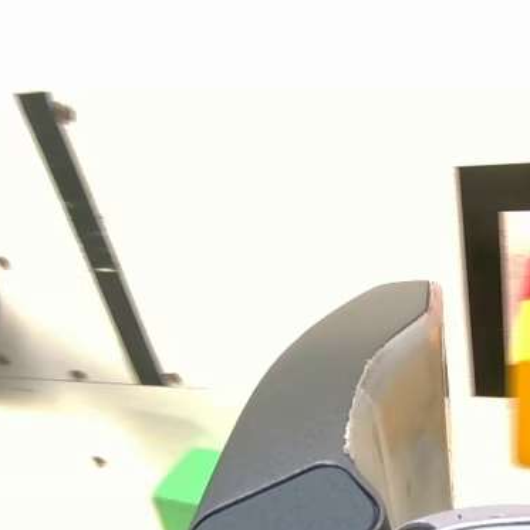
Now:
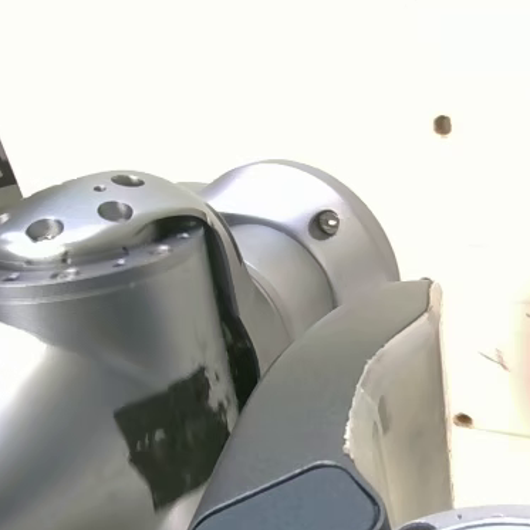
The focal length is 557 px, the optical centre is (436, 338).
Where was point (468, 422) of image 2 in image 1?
[81, 377]
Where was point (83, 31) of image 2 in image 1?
out of view
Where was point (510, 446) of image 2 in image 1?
[119, 395]
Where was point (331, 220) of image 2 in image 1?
out of view
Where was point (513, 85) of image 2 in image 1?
out of view
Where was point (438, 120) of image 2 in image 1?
out of view
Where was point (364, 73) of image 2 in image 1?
out of view
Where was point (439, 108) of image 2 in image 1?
out of view
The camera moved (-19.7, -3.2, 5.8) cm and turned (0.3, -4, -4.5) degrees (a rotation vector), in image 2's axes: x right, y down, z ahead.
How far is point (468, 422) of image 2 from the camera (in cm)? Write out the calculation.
Match in image 1: (81, 377)
Lens distortion: small
With the camera's turn undone = (81, 377) rotated by (-0.3, 4, 4.5) degrees = (131, 353)
Disparity in x = 131 - 468 = -337 px
Pixels from centre = 131 - 436 = -305 px
Depth = (focal length · move right - pixels from centre · move ahead) / disparity = (557 · (-19.7) - (-305) · 5.8) / (-337) = (-10972.9 - (-1769)) / (-337) = -9203.9 / (-337) = 27.3 cm
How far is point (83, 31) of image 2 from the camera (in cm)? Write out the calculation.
Match in image 1: out of view, so can't triangulate
Estimated depth ≈ 23.7 cm
